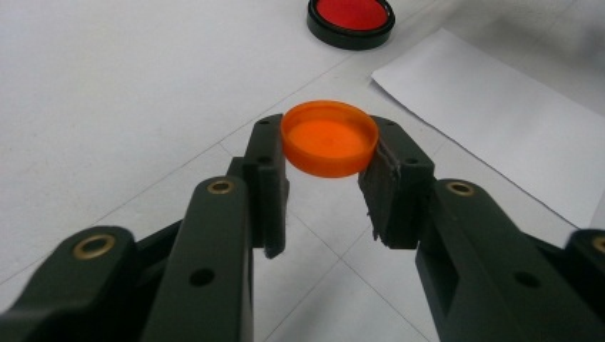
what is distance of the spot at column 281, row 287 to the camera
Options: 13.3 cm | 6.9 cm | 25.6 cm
13.3 cm
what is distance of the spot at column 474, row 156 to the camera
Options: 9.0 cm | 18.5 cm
18.5 cm
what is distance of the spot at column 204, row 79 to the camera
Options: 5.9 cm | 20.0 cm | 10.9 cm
20.0 cm
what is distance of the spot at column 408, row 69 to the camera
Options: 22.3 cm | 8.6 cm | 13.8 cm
22.3 cm
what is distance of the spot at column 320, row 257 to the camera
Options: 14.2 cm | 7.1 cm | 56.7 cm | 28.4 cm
14.2 cm
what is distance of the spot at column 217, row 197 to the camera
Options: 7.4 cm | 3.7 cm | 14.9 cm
7.4 cm
